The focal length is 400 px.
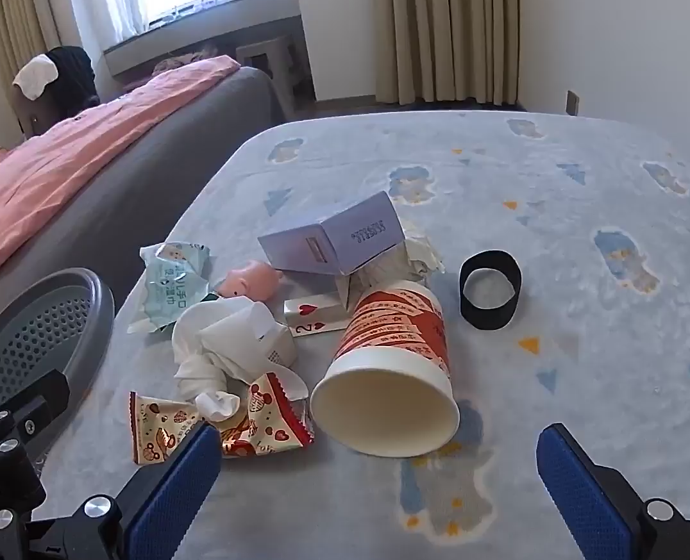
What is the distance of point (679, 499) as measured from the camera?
133 millimetres

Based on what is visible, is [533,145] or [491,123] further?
[491,123]

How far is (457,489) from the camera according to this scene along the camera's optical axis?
17.8cm

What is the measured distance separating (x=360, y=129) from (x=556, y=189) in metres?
0.301

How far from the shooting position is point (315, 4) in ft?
5.409

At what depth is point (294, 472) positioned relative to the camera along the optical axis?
20.1 centimetres

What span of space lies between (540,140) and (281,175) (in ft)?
1.144

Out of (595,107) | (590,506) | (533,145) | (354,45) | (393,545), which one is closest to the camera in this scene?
(590,506)

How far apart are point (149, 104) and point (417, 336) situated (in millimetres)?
892

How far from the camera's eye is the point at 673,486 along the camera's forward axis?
14.0cm

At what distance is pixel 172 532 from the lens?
0.238 feet

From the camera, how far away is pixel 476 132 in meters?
0.499

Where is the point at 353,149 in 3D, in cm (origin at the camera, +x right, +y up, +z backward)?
(0.9, 17.2, -50.0)

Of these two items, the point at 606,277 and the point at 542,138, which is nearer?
the point at 606,277

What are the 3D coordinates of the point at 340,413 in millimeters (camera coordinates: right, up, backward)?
(-3, -66, -188)

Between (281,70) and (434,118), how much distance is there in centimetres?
178.8

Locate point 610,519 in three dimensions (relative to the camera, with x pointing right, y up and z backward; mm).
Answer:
(52, -47, -54)

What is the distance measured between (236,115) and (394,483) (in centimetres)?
101.4

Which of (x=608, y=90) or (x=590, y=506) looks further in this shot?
(x=608, y=90)

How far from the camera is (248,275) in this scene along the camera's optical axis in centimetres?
28.9

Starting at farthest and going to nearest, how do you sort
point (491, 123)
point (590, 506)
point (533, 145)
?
point (491, 123)
point (533, 145)
point (590, 506)

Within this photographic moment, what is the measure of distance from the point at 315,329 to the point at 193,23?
246.3 centimetres

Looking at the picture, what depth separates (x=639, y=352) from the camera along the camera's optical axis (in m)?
0.211
